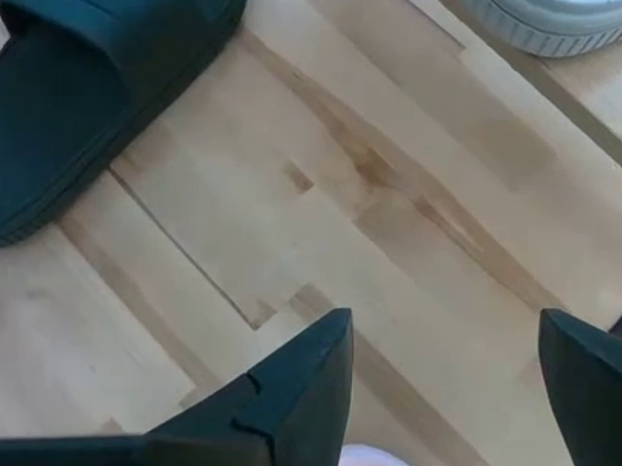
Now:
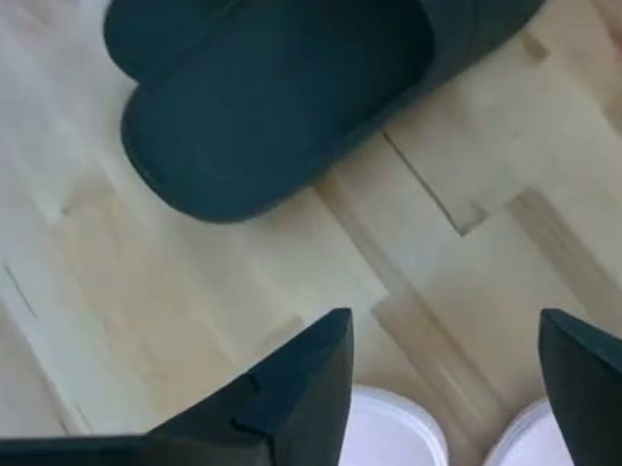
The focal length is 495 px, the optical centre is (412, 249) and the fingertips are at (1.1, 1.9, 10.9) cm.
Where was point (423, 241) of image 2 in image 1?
[221, 335]
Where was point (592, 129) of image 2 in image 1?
[349, 237]
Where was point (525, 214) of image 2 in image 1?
[304, 307]
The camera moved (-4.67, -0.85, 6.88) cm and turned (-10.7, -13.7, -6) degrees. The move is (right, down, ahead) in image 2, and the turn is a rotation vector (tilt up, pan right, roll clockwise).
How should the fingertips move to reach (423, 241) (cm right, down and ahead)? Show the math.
In image 1: (221, 335)
Lens distortion: small
Without the rotation = (221, 335) rotated by (10.7, 13.7, 6) degrees = (347, 226)
Disparity in x = 347 - 423 = -76 px
Pixels from centre = 347 - 412 = -65 px
Depth = (focal length * move right - pixels from centre * move ahead) / disparity = (495 * (-4.67) - (-65) * 6.88) / (-76) = (-2311.65 - (-447.2)) / (-76) = -1864.45 / (-76) = 24.5 cm
Right of the camera = (x - centre x) * depth / focal length = (423 - 412) * 24.5 / 495 = 0.5 cm
Down from the camera = (y - centre y) * depth / focal length = (241 - 249) * 24.5 / 495 = -0.4 cm
From the fingertips = (right, down, depth) - fingertips = (0.5, -0.4, 24.5) - (1.1, 1.9, 10.9) = (-0.6, -2.3, 13.6) cm
Would closing now pinch that exact spot? no
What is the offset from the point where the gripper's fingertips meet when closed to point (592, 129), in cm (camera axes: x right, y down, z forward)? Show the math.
In image 1: (349, 237)
Lens distortion: small
Without the rotation = (349, 237) rotated by (10.7, 13.7, 6) degrees = (475, 142)
Disparity in x = 475 - 592 = -117 px
Pixels from centre = 475 - 412 = 63 px
Depth = (focal length * move right - pixels from centre * move ahead) / disparity = (495 * (-4.67) - 63 * 6.88) / (-117) = (-2311.65 - 433.44) / (-117) = -2745.09 / (-117) = 23.5 cm
Right of the camera = (x - centre x) * depth / focal length = (592 - 412) * 23.5 / 495 = 8.5 cm
Down from the camera = (y - centre y) * depth / focal length = (129 - 249) * 23.5 / 495 = -5.7 cm
From the fingertips = (right, down, depth) - fingertips = (8.5, -5.7, 23.5) - (1.1, 1.9, 10.9) = (7.4, -7.6, 12.6) cm
Would closing now pinch that exact spot? no
